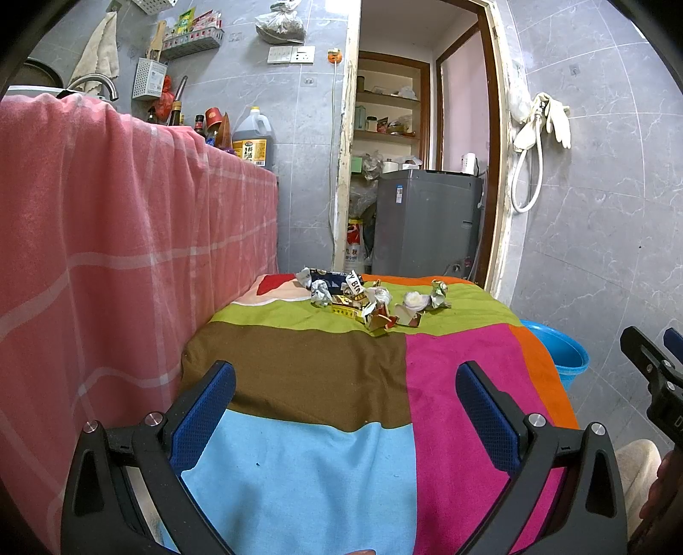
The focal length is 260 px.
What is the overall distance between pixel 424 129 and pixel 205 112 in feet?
6.02

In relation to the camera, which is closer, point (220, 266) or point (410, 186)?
point (220, 266)

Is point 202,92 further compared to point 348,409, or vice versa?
point 202,92

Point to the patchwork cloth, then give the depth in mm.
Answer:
[299, 376], 246 mm

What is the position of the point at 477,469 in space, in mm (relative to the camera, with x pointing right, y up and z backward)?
(104, -140, -146)

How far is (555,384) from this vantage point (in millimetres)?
236

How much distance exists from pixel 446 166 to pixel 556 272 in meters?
1.33

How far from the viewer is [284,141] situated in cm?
78.9

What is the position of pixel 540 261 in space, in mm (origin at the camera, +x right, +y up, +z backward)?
(840, 112, -879)

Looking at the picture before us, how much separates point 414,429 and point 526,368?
0.19m

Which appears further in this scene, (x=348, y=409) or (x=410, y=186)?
(x=410, y=186)

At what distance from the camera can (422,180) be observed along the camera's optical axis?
4.058 feet

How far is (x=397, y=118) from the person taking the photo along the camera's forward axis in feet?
6.35

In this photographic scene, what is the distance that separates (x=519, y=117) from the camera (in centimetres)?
73.1

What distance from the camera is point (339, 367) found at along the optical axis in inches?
10.53

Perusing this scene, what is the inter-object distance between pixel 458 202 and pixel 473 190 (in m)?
0.13

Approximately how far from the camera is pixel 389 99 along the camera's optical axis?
1828mm

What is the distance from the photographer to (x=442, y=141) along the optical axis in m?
1.77
